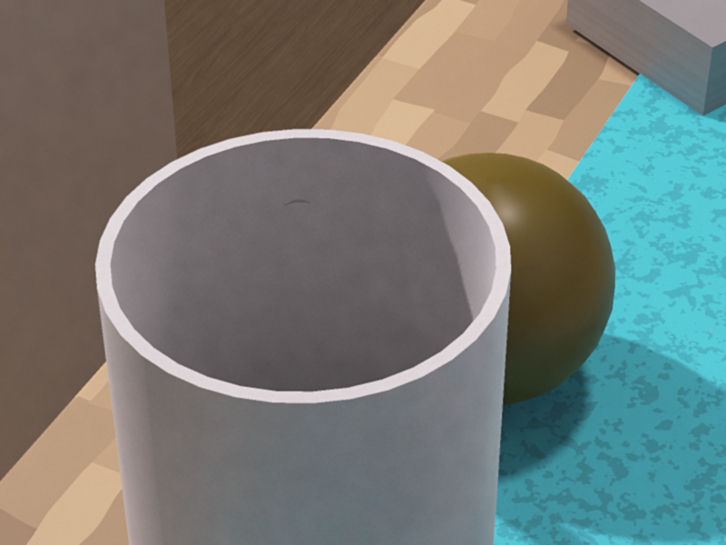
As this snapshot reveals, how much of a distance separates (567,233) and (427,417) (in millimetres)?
118

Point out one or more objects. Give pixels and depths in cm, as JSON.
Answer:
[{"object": "mug", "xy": [306, 312], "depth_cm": 47.0}]

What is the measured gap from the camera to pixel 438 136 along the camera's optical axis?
623 mm

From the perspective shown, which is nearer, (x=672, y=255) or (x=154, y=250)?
(x=154, y=250)

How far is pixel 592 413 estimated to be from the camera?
20.80 inches

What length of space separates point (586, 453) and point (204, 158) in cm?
14.7

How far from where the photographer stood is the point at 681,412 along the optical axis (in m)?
0.528

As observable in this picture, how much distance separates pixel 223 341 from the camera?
0.468 metres

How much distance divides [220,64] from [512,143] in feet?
5.262

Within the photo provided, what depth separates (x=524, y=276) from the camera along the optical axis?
0.486 metres

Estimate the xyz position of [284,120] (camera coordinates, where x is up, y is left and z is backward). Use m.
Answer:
(0.164, 0.085, -2.123)

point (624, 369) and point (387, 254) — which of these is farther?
point (624, 369)

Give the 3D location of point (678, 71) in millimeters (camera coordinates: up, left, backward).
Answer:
(64, -101, -628)

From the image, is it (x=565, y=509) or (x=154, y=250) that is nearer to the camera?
(x=154, y=250)

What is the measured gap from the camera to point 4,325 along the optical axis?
5.187 feet

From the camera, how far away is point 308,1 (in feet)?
7.525

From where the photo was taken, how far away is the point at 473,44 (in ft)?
2.170

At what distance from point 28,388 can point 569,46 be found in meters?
1.059
